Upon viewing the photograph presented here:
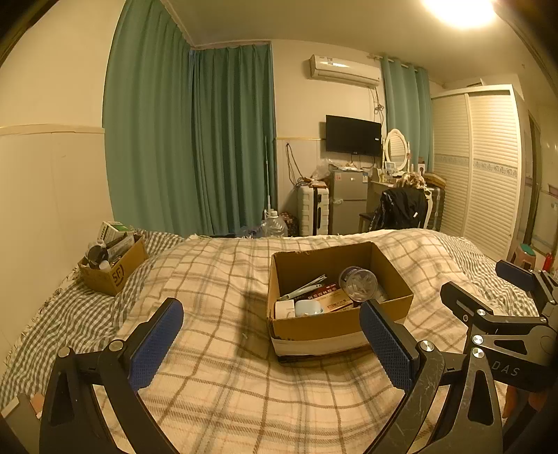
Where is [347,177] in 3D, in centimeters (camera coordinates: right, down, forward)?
(78.2, -62.1, 202.1)

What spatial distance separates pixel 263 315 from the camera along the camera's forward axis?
38.7 cm

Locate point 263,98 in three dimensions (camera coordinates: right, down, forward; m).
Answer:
(-0.080, -1.598, 2.074)

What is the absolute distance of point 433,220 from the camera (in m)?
2.159

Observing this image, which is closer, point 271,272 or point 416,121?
point 271,272

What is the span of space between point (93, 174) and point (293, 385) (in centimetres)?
95.4

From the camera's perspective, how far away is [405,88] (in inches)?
74.80

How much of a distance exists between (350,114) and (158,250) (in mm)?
2486

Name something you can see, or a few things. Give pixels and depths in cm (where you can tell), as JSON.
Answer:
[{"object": "red flat packet", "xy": [328, 300], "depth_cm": 37.9}, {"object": "open cardboard box", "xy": [391, 307], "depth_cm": 25.6}, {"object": "plaid blanket", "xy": [223, 349], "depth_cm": 27.1}, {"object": "black jacket", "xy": [401, 210], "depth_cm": 134.6}, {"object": "water jug", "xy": [274, 225]}, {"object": "small fridge", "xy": [347, 199], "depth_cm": 207.8}]

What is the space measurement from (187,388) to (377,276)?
386 millimetres

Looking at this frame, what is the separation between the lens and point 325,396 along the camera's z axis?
21.8 centimetres

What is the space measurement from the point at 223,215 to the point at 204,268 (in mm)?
2115

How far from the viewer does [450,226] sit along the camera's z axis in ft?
6.654

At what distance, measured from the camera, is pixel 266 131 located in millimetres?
2220

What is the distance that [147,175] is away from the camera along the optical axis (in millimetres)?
1183

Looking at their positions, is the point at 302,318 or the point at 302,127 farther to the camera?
the point at 302,127

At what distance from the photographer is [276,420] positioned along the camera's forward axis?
16.7 centimetres

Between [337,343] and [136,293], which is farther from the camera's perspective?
[136,293]
